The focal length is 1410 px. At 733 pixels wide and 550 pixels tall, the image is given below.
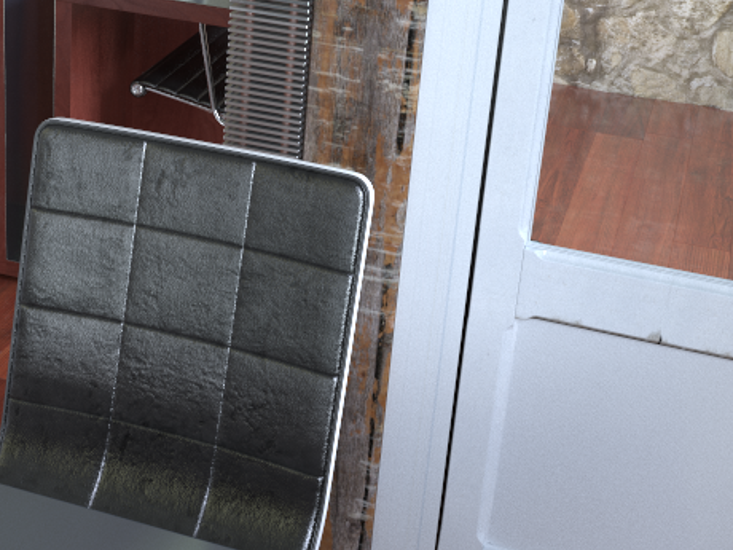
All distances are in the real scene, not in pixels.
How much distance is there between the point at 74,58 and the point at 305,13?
4.10 feet

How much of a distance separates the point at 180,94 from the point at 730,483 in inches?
62.5

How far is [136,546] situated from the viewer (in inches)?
55.1

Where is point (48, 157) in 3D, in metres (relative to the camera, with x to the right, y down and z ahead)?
(-0.39, -0.14, 1.69)

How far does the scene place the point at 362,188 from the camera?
1.61 metres

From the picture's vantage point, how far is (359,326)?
2.05m

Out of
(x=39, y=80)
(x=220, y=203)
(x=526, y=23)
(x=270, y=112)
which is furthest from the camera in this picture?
(x=39, y=80)

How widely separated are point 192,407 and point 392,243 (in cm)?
41

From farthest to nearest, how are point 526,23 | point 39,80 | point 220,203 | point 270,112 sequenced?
point 39,80
point 270,112
point 526,23
point 220,203

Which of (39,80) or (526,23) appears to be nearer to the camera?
(526,23)

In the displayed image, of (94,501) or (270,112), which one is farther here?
(270,112)

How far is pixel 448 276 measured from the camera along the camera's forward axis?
198 centimetres

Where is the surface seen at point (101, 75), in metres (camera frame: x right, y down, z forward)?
(-0.60, -0.45, 3.15)

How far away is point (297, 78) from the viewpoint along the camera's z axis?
190cm

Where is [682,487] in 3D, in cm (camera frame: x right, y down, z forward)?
(43, 29, 204)

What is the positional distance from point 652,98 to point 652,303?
281mm

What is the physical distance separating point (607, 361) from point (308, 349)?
0.51 m

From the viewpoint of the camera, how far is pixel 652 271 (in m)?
1.91

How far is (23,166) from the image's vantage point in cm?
322

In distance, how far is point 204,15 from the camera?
285 centimetres

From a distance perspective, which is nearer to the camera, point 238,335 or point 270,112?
point 238,335

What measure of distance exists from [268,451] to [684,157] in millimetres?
649

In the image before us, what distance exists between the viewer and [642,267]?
1.92 m
